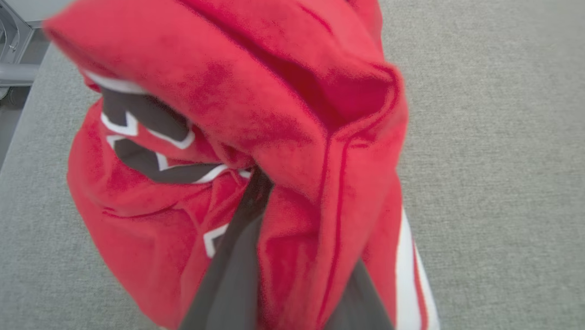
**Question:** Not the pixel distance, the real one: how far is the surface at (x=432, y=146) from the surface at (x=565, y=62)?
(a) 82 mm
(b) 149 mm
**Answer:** (b) 149 mm

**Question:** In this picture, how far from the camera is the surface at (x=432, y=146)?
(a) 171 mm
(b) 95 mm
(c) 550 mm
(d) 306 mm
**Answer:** (a) 171 mm

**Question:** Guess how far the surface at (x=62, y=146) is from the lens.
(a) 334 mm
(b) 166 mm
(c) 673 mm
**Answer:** (b) 166 mm

